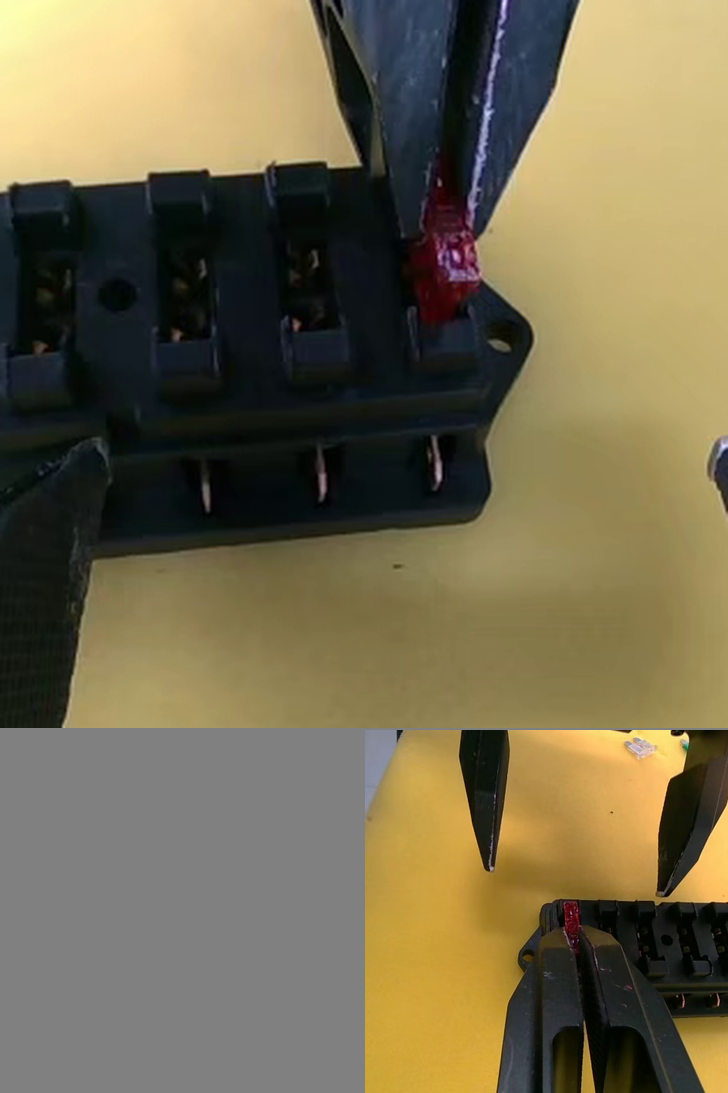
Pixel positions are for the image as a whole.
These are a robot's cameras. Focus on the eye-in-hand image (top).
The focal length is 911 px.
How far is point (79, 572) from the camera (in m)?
0.10
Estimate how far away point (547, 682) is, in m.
0.12
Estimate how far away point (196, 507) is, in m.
0.12
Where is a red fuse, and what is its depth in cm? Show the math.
Position in the image: (439, 266)
Edge pixels: (434, 188), (451, 315)
Apparent span = √((451 − 434)² + (315 − 188)²) = 128 px
Actual span ≈ 1.5 cm
Depth = focal length × actual span ÷ apparent span = 911 × 1.5 ÷ 128 = 10.7 cm
